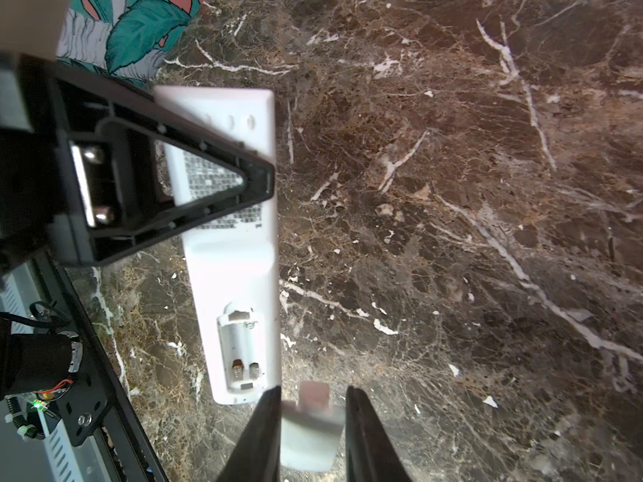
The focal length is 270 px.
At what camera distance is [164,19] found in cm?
50.8

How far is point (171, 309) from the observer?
1.041 ft

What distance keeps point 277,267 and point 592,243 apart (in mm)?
227

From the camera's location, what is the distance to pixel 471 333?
211mm

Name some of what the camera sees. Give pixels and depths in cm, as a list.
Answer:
- remote control [237,267]: 14.1 cm
- small white cover plate [310,438]: 9.1 cm

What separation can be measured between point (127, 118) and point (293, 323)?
20.7cm

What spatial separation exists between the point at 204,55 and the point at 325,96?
255mm

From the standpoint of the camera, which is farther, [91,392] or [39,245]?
[91,392]

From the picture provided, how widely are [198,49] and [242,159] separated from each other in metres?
0.462

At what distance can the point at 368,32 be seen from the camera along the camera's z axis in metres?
0.333

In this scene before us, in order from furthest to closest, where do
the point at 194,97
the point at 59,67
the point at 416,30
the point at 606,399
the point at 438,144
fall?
the point at 416,30 > the point at 438,144 > the point at 606,399 > the point at 194,97 > the point at 59,67

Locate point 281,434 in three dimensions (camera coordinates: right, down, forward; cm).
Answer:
(-1.4, 6.2, 9.0)

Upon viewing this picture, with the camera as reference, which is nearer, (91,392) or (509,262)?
(509,262)

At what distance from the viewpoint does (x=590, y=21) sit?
249mm

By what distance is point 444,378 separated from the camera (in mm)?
209

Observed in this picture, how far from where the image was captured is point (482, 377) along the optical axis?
201mm

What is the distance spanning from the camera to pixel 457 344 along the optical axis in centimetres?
21.2

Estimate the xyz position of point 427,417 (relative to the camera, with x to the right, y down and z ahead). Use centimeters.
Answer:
(8.0, 12.6, 20.5)
